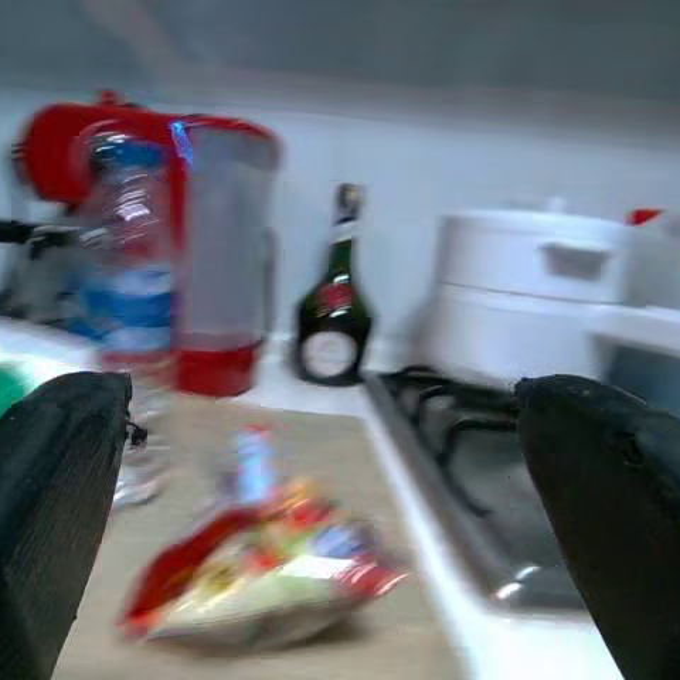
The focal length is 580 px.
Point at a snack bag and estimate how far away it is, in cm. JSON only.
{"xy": [261, 568], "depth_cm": 20.4}
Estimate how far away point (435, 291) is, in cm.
56.2
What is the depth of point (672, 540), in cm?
6.4
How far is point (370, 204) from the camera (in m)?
0.749
